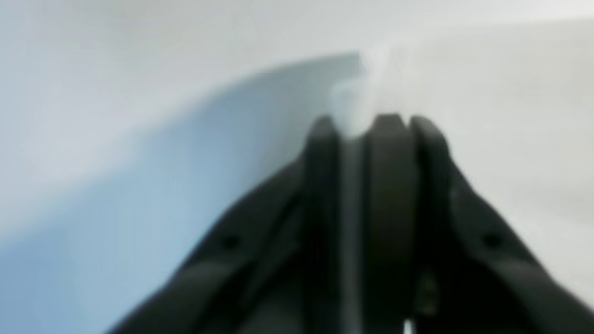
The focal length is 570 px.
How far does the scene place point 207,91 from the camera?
5.17 inches

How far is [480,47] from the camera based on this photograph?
133mm

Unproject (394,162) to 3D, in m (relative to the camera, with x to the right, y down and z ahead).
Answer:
(0.017, -0.001, 0.097)

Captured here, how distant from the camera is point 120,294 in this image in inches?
5.30

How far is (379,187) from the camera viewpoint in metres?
0.094

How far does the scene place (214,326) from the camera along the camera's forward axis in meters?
0.074

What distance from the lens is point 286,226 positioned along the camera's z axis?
0.303 ft

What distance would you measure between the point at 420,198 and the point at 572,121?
64mm

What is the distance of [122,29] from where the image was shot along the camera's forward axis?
12.9 centimetres

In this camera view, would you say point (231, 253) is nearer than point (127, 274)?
Yes

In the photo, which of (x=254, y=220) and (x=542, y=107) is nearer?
(x=254, y=220)

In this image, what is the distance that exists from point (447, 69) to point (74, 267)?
0.097 m

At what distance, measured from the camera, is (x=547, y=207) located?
13.8 cm

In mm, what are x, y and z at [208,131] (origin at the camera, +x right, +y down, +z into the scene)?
(-19, -8, 132)

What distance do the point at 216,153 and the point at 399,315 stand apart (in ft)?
0.196

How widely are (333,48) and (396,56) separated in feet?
0.050

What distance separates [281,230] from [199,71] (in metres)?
0.054

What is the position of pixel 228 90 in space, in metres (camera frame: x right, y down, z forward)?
(-0.015, -0.017, 0.132)

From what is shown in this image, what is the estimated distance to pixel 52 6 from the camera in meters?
0.128

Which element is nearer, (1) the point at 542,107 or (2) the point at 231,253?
(2) the point at 231,253
